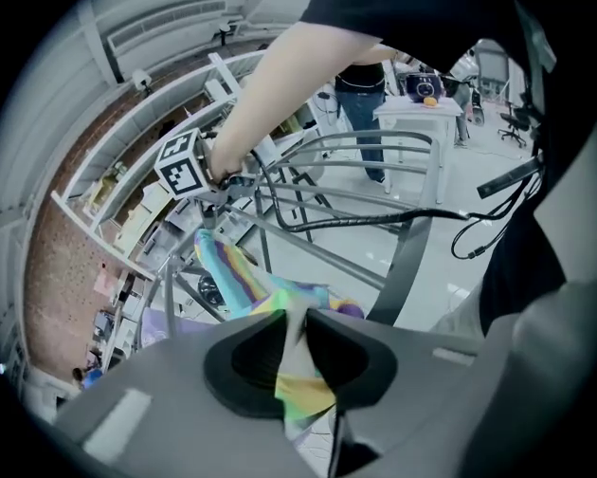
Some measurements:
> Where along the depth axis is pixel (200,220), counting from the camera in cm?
129.2 centimetres
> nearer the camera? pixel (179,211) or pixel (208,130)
Pixel (179,211)
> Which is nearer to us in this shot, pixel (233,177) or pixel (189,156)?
Pixel (189,156)
